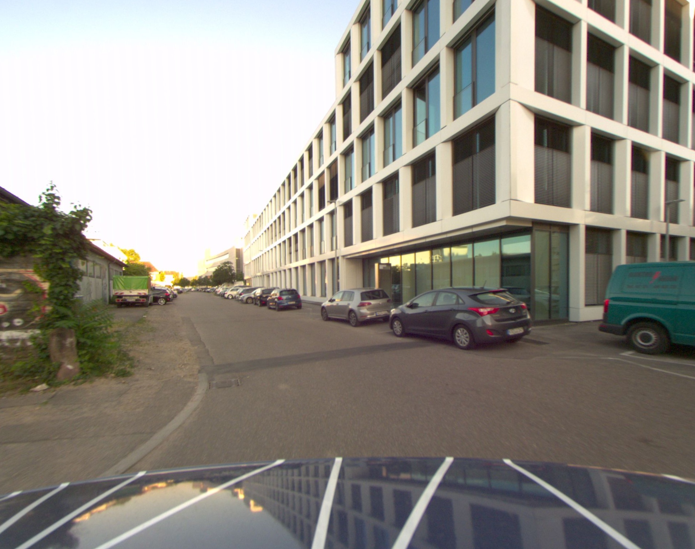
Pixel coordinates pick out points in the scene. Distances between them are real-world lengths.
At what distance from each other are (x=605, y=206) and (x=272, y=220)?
4063 cm

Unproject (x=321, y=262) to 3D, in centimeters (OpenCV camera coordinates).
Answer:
(-222, -94, 2726)

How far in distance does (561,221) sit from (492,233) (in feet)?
6.69

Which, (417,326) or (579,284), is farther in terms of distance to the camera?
(579,284)

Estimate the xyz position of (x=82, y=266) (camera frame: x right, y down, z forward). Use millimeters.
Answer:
(-4296, -117, 5183)

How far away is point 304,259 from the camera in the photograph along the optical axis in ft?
106

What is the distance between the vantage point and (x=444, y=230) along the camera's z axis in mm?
12474

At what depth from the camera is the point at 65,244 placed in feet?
16.3

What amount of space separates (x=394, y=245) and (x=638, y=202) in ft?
32.4

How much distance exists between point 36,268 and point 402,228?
1274 cm

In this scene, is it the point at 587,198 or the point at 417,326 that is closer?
the point at 417,326

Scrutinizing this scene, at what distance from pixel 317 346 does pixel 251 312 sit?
43.0ft

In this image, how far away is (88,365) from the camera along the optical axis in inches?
200

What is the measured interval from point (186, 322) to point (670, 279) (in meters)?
17.0

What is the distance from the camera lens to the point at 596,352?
7596mm

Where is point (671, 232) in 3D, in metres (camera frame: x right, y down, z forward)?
(13.77, -1.73, 14.48)

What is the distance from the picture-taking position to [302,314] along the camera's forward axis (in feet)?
62.4

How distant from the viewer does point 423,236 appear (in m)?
13.7

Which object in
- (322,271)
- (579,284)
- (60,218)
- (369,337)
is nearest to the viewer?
(60,218)

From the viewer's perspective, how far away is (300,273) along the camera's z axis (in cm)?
3201

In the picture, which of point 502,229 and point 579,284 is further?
point 579,284

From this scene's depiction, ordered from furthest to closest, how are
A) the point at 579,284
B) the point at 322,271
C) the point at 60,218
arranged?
the point at 322,271, the point at 579,284, the point at 60,218

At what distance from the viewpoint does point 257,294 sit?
27642 millimetres
